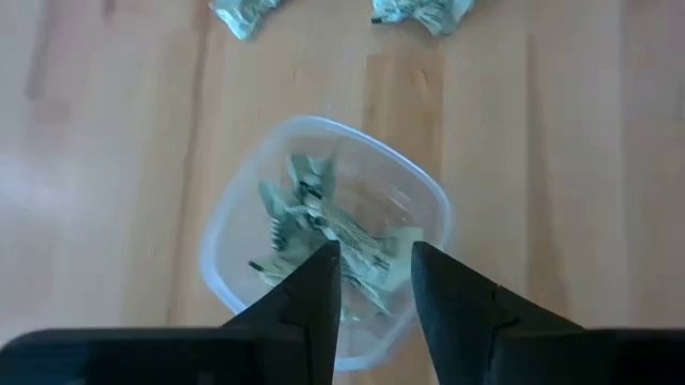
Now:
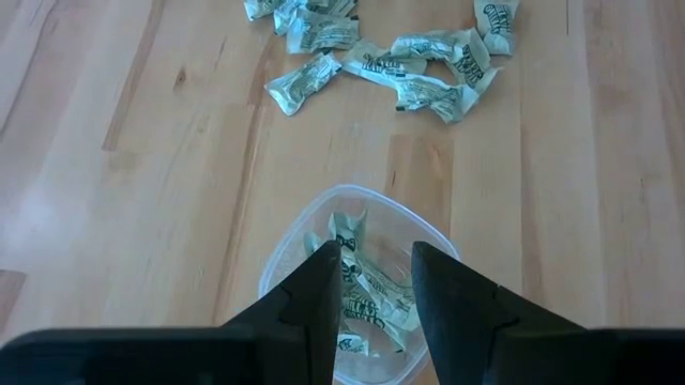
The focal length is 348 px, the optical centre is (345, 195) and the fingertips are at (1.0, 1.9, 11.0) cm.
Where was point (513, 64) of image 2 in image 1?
out of view
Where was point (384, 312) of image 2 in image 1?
[359, 271]
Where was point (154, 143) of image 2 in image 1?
[86, 86]
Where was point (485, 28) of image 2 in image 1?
out of view
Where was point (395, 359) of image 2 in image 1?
[377, 323]
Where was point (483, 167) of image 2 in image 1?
[480, 90]
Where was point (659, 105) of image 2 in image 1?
out of view
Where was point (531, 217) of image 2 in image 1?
[538, 150]
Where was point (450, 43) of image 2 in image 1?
out of view
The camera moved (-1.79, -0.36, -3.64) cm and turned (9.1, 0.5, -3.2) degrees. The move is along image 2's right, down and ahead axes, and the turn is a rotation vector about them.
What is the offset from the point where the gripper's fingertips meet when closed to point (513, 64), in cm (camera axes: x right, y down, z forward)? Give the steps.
In image 1: out of view, so can't triangulate
Depth by eye ~ 24.8 cm
Right of the camera = (x - centre x) * depth / focal length = (513 - 345) * 24.8 / 348 = 12.0 cm
Down from the camera = (y - centre y) * depth / focal length = (64 - 195) * 24.8 / 348 = -9.3 cm
From the fingertips = (right, down, depth) - fingertips = (12.0, -9.3, 24.8) - (1.0, 1.9, 11.0) = (11.0, -11.2, 13.8) cm
Between the fingers? no
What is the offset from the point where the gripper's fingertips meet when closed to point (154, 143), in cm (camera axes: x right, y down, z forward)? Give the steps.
In image 1: (86, 86)
Lens distortion: small
With the camera's turn undone = (86, 86) rotated by (-9.1, -0.5, 3.2) degrees = (96, 130)
Shift in x = 96 - 154 = -58 px
Pixels from centre = 96 - 345 = -249 px
Depth = (focal length * move right - pixels from centre * move ahead) / shift = (348 * (-1.79) - (-249) * (-3.64)) / (-58) = (-622.92 - 906.36) / (-58) = -1529.28 / (-58) = 26.4 cm
Right of the camera = (x - centre x) * depth / focal length = (154 - 345) * 26.4 / 348 = -14.5 cm
Down from the camera = (y - centre y) * depth / focal length = (143 - 195) * 26.4 / 348 = -3.9 cm
From the fingertips = (right, down, depth) - fingertips = (-14.5, -3.9, 26.4) - (1.0, 1.9, 11.0) = (-15.5, -5.8, 15.4) cm
Between the fingers? no
